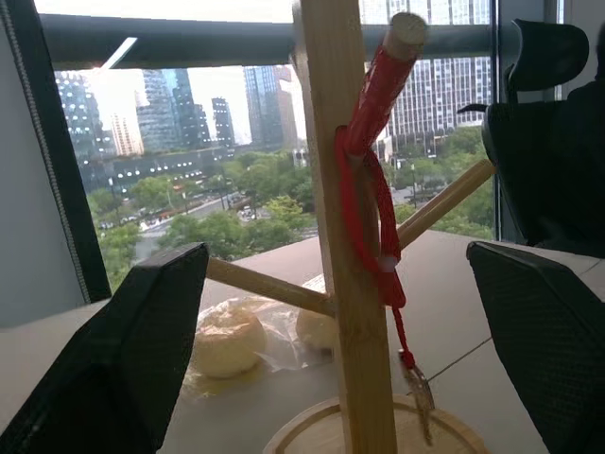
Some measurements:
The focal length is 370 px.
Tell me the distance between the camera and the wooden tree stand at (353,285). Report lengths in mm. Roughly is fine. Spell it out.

One hundred fifty-one millimetres.

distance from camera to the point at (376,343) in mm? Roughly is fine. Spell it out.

One hundred sixty-one millimetres.

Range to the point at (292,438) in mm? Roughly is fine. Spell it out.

Two hundred forty-one millimetres.

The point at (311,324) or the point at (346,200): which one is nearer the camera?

The point at (346,200).

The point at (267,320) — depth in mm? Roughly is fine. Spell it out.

Four hundred twenty-five millimetres.

